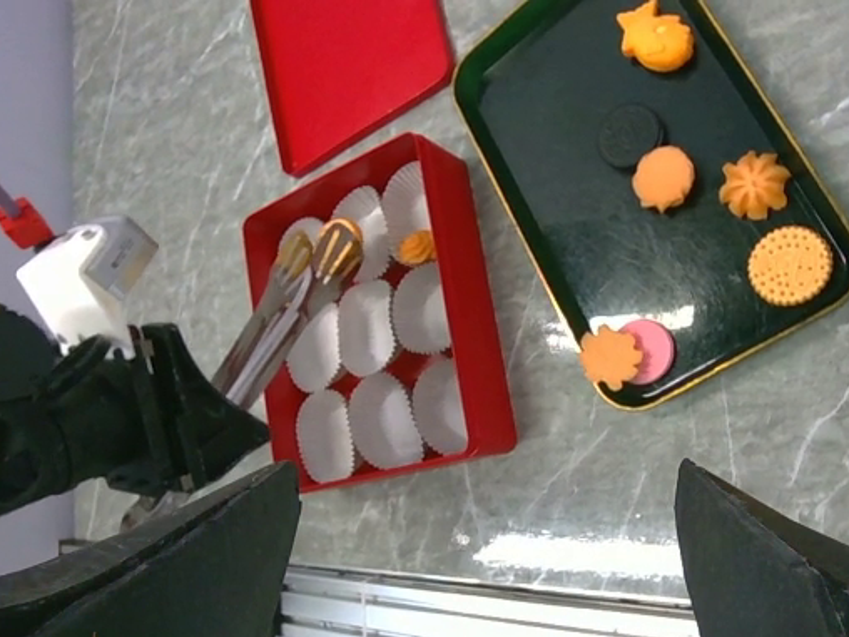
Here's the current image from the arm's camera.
The horizontal offset in the image from the tool tip to the black gold-rimmed tray at x=560, y=201 is 44 mm right.
The black gold-rimmed tray at x=560, y=201 lies ahead of the gripper tips, along the gripper axis, by 345 mm.
